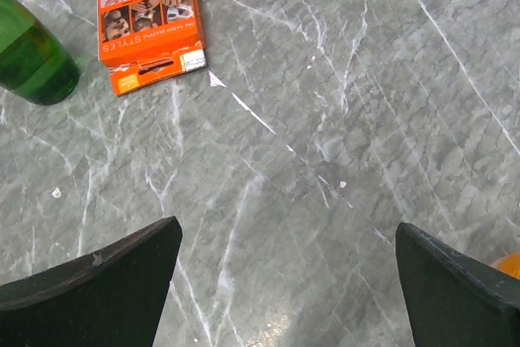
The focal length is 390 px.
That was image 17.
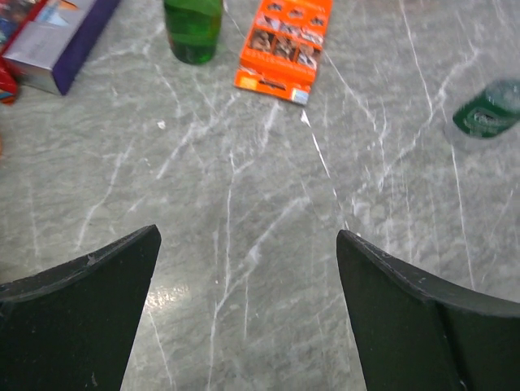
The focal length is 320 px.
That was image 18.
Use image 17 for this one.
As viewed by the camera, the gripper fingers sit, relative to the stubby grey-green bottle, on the right.
